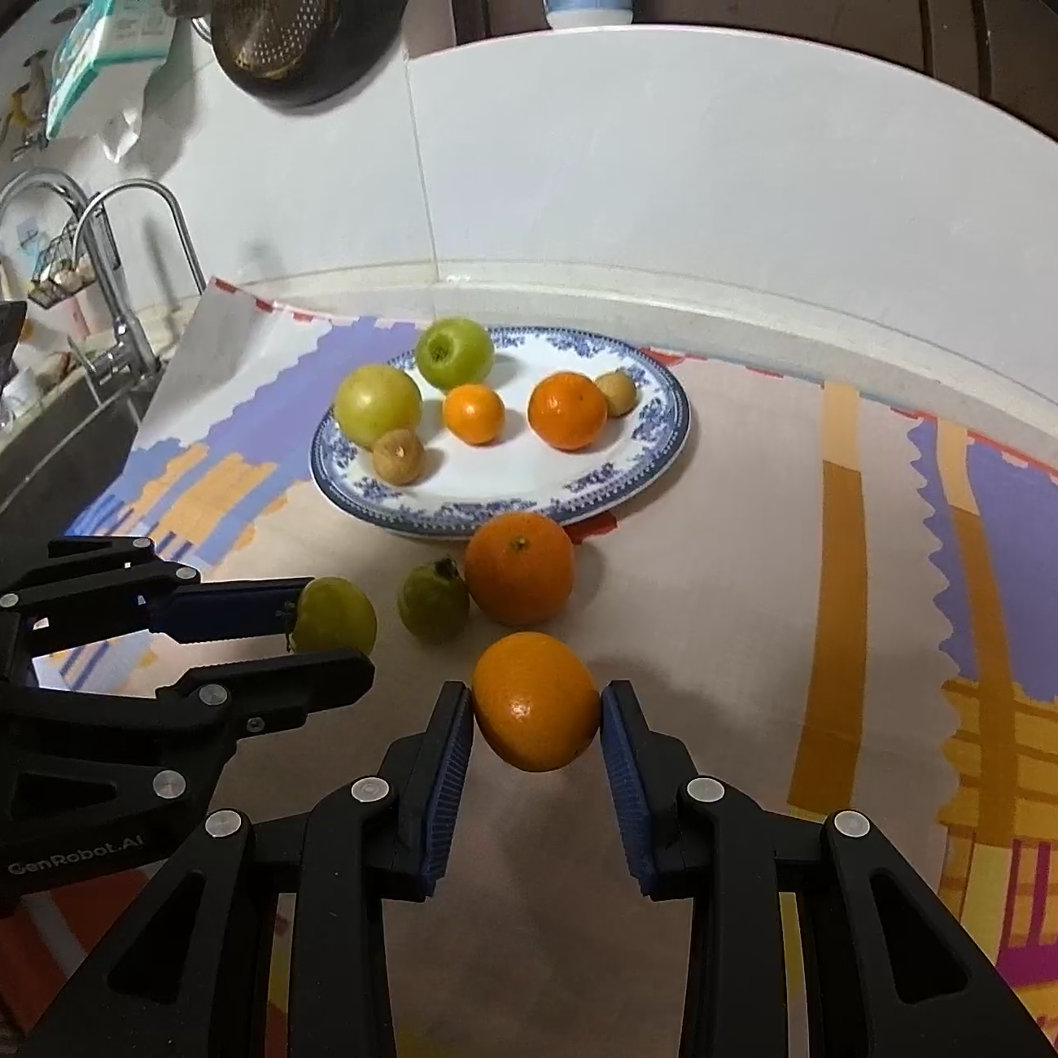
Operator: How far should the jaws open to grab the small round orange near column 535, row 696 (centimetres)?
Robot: 2.9
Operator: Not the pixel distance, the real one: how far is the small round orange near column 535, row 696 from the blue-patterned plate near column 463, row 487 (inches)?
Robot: 6.2
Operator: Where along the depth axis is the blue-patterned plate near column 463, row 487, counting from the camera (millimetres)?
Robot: 248
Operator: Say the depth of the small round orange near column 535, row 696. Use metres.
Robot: 0.109
